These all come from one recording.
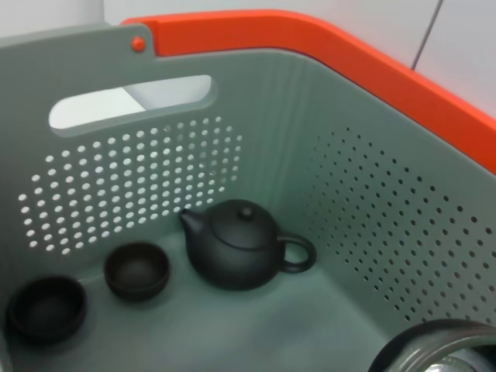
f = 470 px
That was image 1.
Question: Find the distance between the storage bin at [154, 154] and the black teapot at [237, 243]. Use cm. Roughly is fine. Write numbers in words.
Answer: nine centimetres

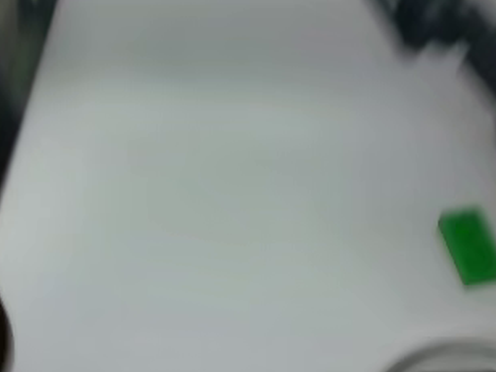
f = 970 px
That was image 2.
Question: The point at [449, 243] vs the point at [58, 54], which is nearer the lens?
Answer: the point at [449, 243]

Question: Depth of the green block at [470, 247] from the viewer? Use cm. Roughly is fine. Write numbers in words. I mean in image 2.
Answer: forty-one centimetres

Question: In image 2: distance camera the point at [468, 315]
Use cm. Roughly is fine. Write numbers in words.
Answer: thirty-nine centimetres

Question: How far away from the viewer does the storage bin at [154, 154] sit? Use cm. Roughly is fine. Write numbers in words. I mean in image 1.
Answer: thirty-four centimetres

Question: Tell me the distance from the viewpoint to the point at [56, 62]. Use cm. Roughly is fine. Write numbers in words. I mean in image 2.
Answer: fifty centimetres

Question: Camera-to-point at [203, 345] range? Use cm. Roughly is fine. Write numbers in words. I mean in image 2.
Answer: thirty-nine centimetres

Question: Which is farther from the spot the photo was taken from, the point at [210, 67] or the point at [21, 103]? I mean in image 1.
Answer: the point at [210, 67]

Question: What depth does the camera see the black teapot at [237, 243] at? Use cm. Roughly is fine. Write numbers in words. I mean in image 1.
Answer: thirty-six centimetres

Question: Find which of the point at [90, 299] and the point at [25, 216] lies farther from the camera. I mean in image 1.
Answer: the point at [90, 299]

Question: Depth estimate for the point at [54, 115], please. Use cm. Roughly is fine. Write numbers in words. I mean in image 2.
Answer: forty-eight centimetres

